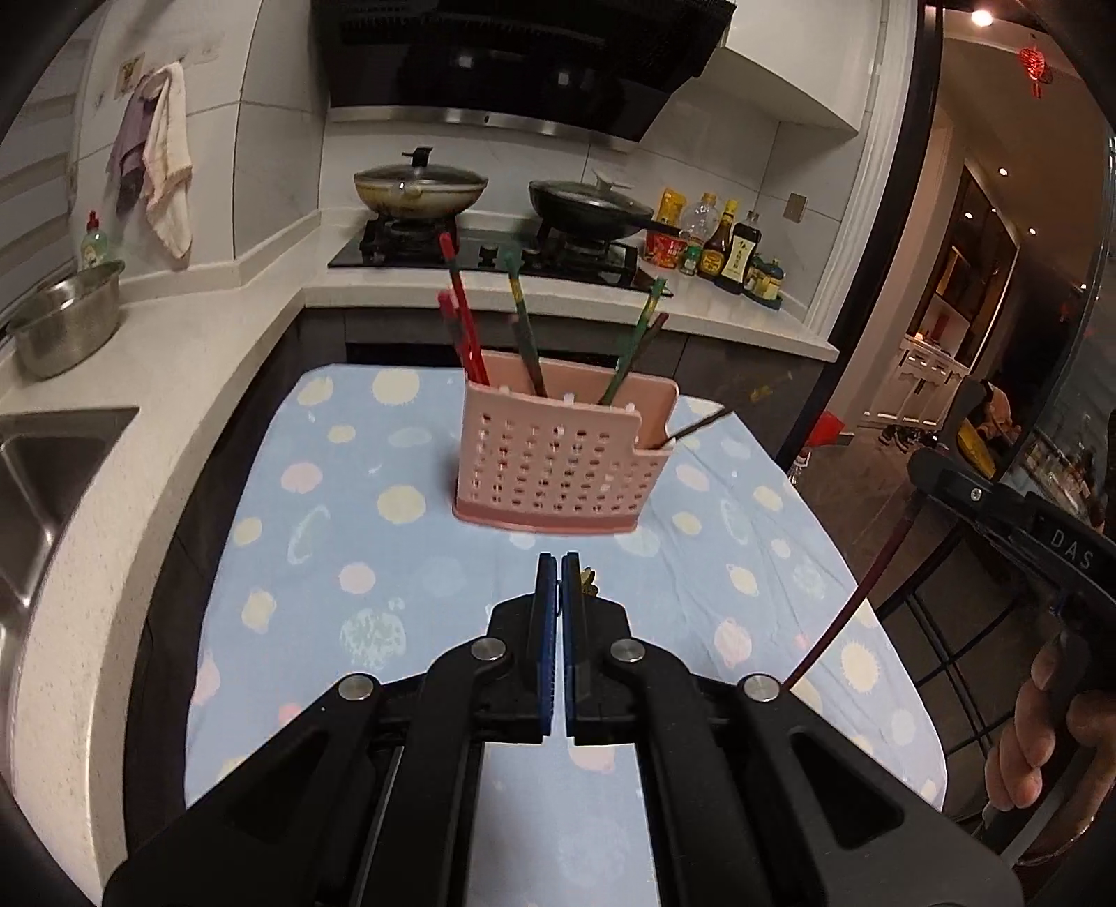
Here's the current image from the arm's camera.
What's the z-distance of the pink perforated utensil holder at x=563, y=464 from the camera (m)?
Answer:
approximately 0.355m
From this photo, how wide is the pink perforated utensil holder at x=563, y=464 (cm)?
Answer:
approximately 18.0cm
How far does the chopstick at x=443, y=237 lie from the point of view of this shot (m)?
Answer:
approximately 0.285m
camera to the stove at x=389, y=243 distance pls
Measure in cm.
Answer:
approximately 82.7cm
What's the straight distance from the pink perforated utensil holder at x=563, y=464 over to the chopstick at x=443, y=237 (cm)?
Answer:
approximately 20.5cm
